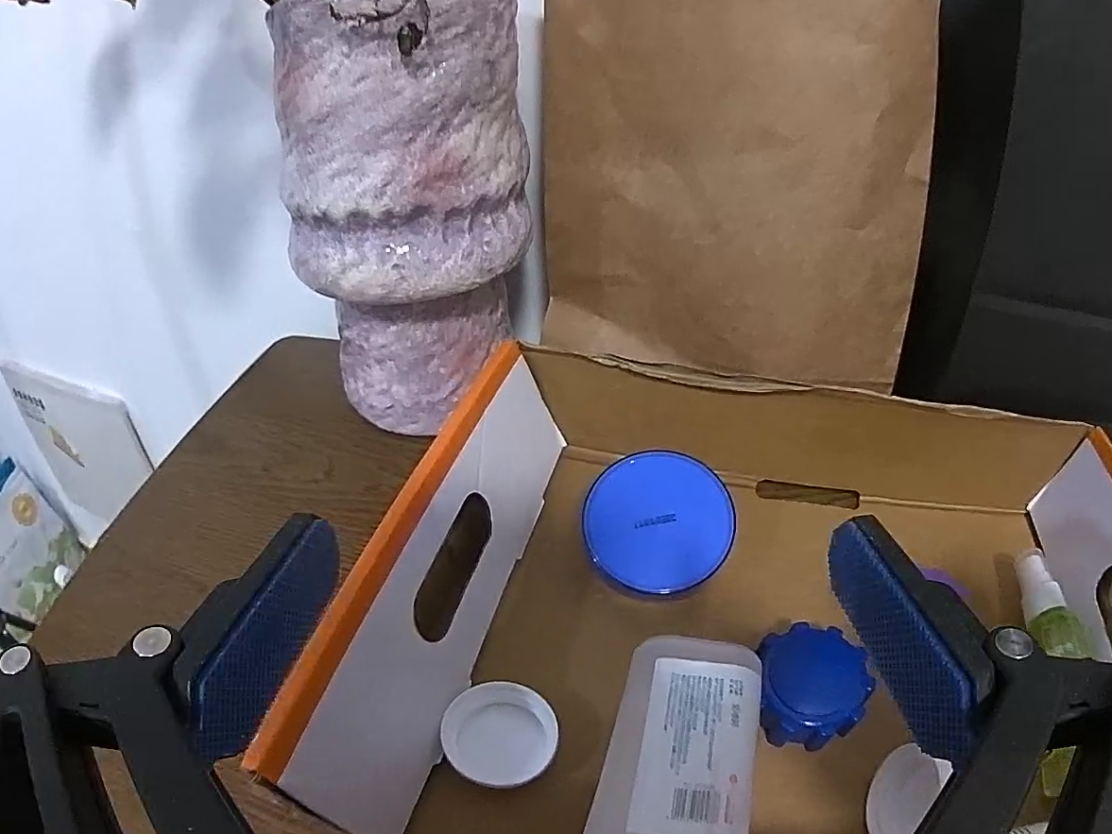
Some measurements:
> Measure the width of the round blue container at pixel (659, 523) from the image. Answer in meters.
0.065
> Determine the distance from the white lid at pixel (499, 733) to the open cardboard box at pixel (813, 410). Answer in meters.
0.196
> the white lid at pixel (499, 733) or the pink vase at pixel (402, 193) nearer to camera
white lid
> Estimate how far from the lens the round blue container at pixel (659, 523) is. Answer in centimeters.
23.3
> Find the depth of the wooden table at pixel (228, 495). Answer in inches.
10.6
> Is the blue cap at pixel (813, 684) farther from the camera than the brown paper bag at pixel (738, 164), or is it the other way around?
brown paper bag
